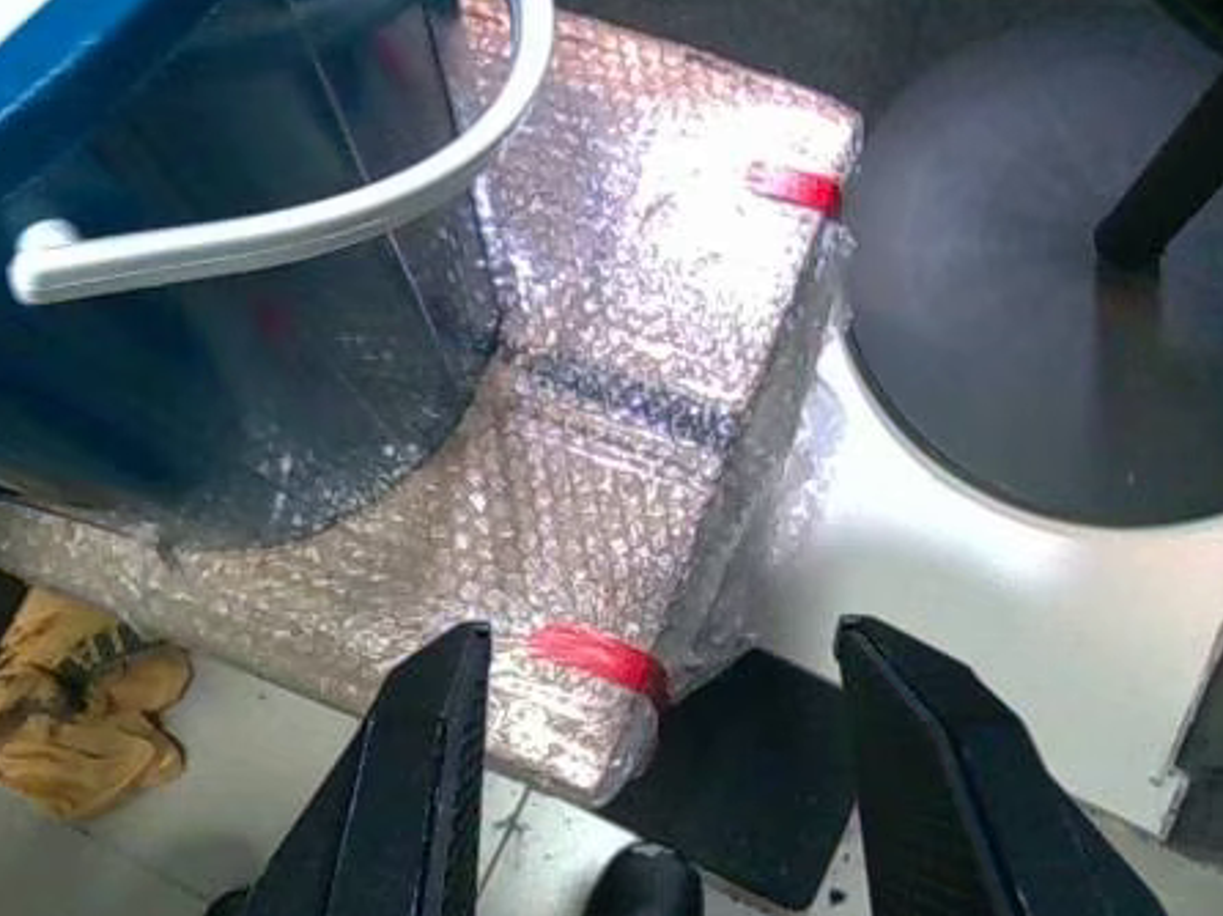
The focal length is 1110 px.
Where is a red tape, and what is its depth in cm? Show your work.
Position in the image: (588, 659)
Edge pixels: (537, 631), (667, 684)
Size in pixels = √((667 - 537)² + (684 - 631)²) = 140 px
Physical size ≈ 6.3 cm
Depth = focal length · physical size / size in pixels = 1110 · 6.3 / 140 = 50.0 cm
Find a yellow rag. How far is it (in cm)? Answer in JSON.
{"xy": [61, 703], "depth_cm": 77.2}
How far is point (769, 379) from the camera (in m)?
0.502
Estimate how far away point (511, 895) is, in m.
0.737
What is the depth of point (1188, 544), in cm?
67.0
